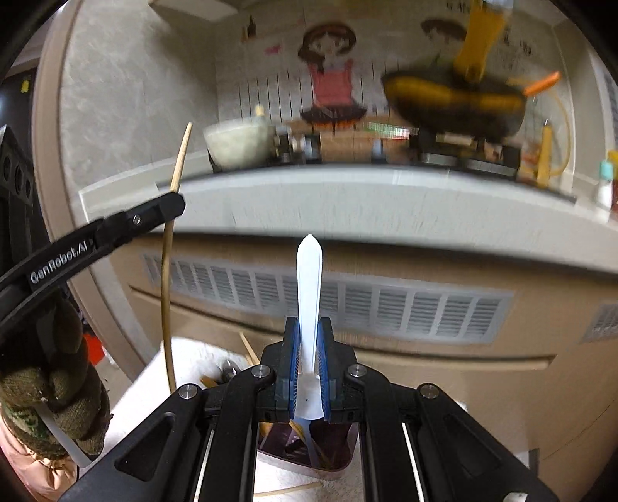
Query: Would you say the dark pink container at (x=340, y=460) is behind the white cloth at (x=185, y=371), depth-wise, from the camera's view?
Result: no
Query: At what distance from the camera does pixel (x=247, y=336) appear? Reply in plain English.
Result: About 368 millimeters.
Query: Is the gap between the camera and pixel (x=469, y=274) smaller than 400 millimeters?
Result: yes
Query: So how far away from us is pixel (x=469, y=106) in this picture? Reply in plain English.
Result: Roughly 235 millimeters.
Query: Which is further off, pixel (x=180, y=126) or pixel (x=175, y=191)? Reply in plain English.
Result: That's pixel (x=180, y=126).
